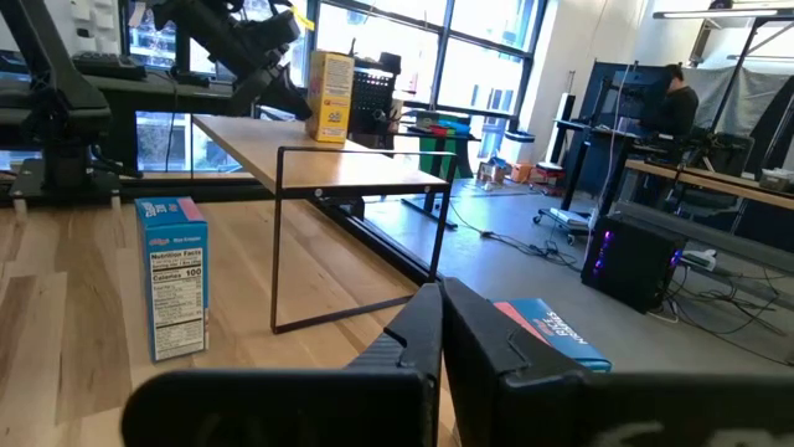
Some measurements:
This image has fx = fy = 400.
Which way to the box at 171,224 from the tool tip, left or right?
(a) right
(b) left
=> (b)
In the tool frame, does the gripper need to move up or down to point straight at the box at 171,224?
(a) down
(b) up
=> (a)
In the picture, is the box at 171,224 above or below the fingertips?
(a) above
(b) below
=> (a)
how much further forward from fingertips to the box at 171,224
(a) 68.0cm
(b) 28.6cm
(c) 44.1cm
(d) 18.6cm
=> (d)
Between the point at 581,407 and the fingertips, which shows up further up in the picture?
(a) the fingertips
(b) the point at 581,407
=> (a)
